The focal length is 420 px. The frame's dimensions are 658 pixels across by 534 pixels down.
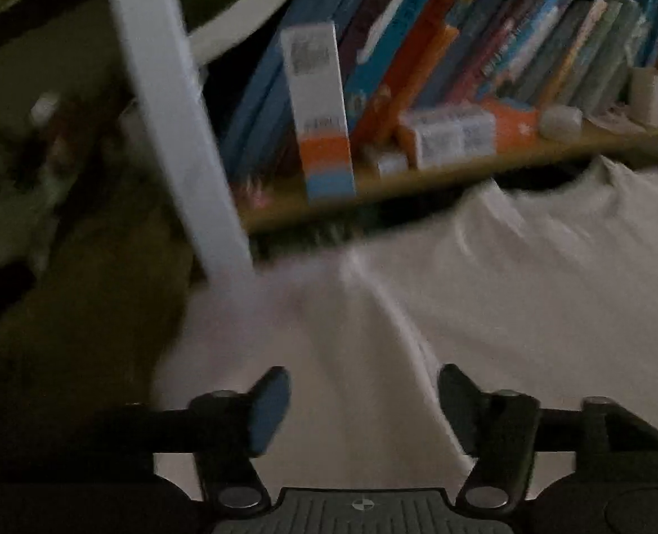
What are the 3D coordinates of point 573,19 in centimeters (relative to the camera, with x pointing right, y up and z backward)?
(27.6, 29.1, -36.1)

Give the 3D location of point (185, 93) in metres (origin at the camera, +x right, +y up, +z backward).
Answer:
(-0.104, 0.123, -0.268)

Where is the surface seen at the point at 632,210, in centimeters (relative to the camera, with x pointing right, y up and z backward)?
(24.9, 4.8, -27.8)

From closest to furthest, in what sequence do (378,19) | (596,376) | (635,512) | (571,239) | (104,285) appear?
(635,512), (596,376), (104,285), (571,239), (378,19)

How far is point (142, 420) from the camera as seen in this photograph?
8.4cm

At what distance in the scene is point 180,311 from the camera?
0.943 ft

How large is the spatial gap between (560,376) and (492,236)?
0.419 feet

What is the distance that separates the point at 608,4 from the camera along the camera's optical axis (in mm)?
348

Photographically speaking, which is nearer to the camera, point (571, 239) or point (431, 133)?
point (571, 239)

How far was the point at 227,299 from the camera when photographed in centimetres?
28.9

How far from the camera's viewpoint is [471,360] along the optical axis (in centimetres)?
21.4

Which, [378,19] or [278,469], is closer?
[278,469]

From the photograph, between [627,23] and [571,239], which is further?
[627,23]

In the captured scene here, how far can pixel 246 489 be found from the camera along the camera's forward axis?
6.3 centimetres

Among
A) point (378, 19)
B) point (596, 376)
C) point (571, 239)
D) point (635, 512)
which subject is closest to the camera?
point (635, 512)

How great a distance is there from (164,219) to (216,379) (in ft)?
0.453

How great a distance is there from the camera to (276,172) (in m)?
0.369

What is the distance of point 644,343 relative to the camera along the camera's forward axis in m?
0.191

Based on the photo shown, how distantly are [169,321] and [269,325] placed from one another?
7.5 cm

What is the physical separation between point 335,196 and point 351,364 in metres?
0.174

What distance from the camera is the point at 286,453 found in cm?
19.2

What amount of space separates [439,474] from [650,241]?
0.240m

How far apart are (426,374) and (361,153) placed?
0.781ft
